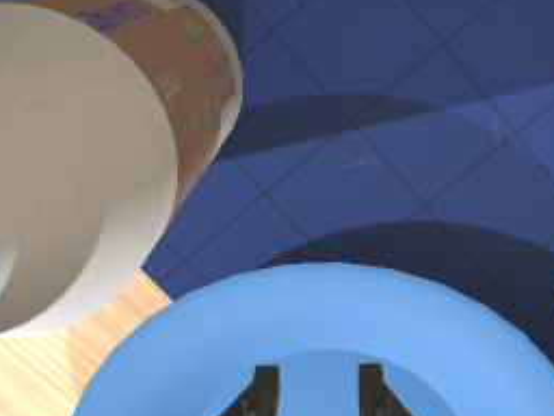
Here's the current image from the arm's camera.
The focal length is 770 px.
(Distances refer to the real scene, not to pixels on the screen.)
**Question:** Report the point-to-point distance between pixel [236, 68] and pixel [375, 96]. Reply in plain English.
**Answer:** The distance is about 4.0 centimetres.

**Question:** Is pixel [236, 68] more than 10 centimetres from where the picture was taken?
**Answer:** Yes

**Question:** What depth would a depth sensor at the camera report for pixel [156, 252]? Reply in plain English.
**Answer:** 24.2 centimetres.

